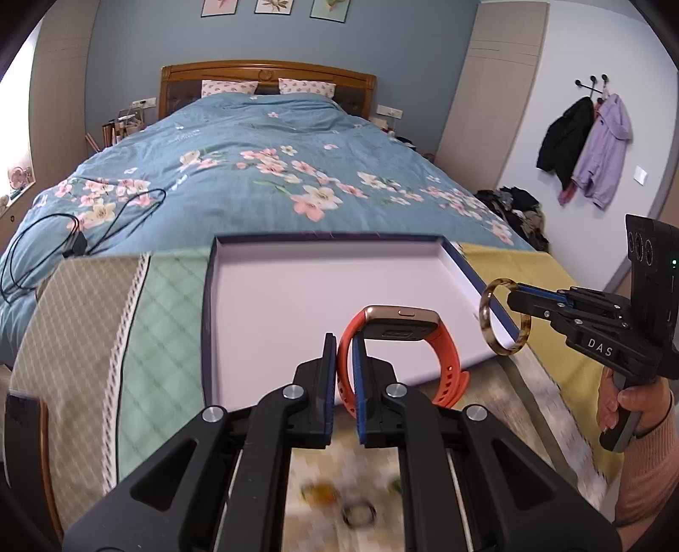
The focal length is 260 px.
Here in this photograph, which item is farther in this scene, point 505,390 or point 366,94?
point 366,94

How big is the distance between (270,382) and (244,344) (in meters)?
0.041

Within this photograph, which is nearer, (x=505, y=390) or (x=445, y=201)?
(x=505, y=390)

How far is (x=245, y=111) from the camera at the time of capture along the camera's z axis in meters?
1.307

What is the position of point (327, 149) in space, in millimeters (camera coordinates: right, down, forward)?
(-62, -514, 998)

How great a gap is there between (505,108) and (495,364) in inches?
86.89

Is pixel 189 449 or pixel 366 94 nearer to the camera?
pixel 189 449

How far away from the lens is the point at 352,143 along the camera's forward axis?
114.1 centimetres

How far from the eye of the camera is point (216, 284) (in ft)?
0.787

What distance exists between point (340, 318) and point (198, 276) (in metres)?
0.153

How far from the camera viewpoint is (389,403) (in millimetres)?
71

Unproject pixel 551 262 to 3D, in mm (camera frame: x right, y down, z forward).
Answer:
(486, -26, 464)

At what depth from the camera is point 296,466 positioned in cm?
13.8

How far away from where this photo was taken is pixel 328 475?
137 mm

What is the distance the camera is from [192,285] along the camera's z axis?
0.233 meters

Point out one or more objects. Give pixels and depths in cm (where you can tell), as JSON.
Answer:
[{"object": "bangle", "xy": [486, 314]}, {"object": "blue floral bed", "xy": [263, 170], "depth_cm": 57.0}, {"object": "orange watch", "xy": [441, 357]}, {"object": "black cable", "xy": [64, 238]}]

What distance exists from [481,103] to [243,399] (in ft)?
8.421

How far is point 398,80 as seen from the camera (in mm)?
1839
